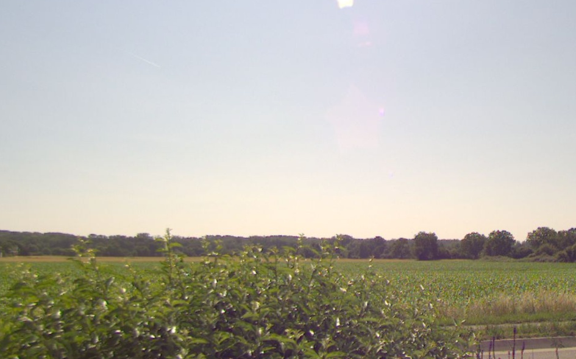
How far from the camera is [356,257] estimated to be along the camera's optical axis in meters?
2.67

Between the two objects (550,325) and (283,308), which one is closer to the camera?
(283,308)

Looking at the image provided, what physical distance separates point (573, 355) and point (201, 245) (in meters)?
7.43

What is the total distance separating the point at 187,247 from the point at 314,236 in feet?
1.84

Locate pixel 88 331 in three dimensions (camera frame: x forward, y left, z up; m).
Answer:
(12.14, 3.74, -2.81)

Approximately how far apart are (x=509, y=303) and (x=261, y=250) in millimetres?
13560

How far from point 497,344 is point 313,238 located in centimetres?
737

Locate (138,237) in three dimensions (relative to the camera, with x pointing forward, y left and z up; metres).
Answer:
(2.37, 0.54, -0.21)

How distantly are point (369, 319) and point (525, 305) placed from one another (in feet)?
44.2

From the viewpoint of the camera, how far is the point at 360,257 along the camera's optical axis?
266 cm

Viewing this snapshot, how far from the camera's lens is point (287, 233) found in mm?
2615

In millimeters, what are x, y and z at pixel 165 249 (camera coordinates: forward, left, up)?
(2286, 434, -249)

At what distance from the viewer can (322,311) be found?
2622mm

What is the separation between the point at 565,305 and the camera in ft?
49.0

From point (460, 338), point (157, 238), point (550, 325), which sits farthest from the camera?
point (550, 325)

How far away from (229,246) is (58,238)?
76 centimetres

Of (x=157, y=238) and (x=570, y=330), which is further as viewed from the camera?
(x=570, y=330)

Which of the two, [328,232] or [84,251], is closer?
[84,251]

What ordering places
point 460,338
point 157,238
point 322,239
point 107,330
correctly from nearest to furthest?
point 157,238, point 322,239, point 460,338, point 107,330

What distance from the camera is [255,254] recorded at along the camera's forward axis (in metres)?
2.48

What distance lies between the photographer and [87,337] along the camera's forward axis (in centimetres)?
1193

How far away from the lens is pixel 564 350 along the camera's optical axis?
27.5 ft

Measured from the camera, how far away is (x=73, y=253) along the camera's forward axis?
232 centimetres
